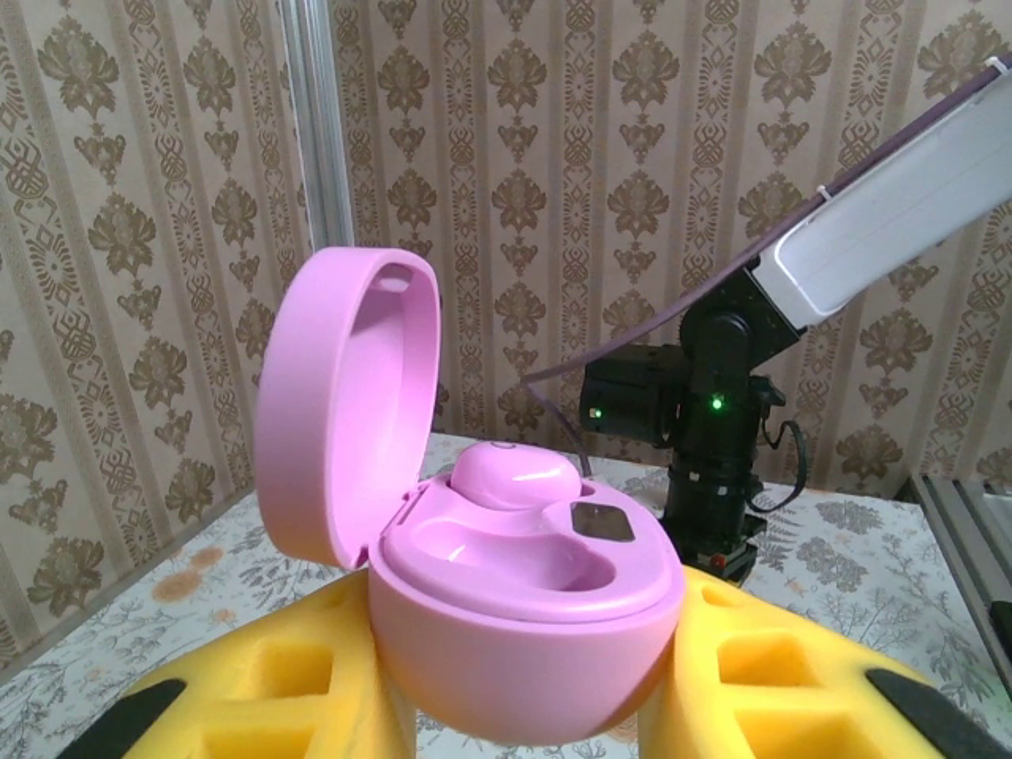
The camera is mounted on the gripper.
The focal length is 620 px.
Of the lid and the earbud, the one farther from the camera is the earbud.
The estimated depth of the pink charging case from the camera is 67 mm.
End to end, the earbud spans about 21 mm.
